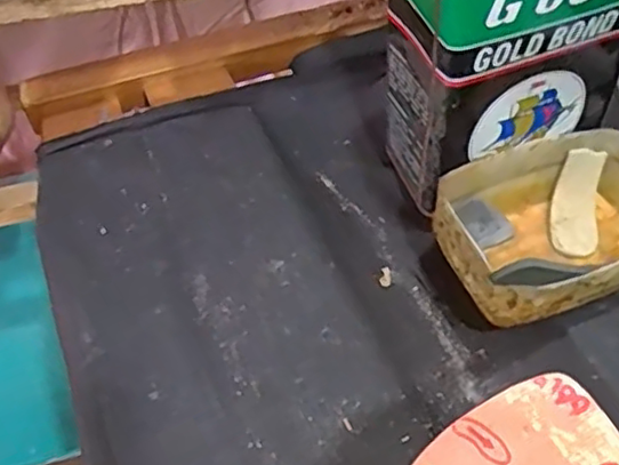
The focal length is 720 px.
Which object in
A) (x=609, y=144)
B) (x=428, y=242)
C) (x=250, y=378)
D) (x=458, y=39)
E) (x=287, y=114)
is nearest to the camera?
(x=458, y=39)

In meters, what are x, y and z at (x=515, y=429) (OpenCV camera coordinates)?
(0.087, 0.082, 0.303)

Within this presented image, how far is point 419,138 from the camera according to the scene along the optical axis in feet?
1.896

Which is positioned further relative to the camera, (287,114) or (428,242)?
(287,114)

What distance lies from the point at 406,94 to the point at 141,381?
302mm

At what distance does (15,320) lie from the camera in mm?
868

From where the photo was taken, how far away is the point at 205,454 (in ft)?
1.619

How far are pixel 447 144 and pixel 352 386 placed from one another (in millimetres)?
195

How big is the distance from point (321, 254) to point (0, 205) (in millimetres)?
303

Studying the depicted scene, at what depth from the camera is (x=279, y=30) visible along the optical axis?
769mm

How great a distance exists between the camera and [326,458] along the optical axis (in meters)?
0.490

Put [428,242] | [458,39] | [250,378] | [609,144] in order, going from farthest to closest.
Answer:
[428,242] → [609,144] → [250,378] → [458,39]

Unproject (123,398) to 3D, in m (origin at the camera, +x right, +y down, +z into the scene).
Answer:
(-0.132, 0.118, 0.517)

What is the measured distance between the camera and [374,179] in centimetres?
69.2

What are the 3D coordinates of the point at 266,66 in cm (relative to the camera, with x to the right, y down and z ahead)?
(-4.6, -18.0, 77.3)

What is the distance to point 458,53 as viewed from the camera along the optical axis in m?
0.477

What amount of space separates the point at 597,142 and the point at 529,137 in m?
0.066

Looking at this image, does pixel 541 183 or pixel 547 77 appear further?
pixel 541 183

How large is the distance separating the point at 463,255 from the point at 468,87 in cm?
12.2

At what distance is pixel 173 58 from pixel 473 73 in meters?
0.363

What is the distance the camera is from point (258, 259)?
590 millimetres

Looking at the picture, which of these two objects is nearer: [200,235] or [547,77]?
[547,77]

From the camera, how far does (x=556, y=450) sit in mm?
298
